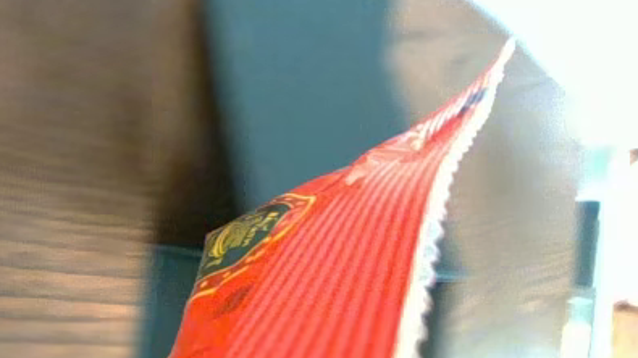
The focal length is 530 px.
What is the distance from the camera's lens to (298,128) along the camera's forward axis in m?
0.280

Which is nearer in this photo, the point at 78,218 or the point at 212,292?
the point at 212,292

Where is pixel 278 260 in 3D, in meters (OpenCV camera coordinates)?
(-0.007, 0.015, 0.093)

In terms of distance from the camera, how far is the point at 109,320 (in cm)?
24.9

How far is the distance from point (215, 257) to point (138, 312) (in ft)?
0.562

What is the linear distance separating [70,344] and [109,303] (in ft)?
0.085

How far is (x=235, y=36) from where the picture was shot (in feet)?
0.876

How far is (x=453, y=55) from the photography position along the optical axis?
53.7cm

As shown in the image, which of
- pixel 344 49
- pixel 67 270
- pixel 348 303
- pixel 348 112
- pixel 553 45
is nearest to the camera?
pixel 348 303

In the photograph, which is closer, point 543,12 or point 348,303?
point 348,303

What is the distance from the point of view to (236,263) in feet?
0.339

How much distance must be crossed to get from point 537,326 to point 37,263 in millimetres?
782

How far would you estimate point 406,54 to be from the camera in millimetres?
465

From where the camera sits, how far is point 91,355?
0.792 feet

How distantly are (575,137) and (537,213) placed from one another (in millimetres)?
222

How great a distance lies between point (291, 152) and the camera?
266 millimetres

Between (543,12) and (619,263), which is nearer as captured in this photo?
(543,12)

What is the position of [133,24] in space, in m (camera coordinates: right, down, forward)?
(-0.092, -0.076, 0.252)

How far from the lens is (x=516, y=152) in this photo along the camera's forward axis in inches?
27.52

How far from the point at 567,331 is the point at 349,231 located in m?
1.011

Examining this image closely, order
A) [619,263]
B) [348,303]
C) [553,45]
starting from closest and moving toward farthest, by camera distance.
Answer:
1. [348,303]
2. [553,45]
3. [619,263]

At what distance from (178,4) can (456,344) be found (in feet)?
1.556

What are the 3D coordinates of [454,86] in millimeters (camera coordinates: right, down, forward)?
(133, -92, 545)
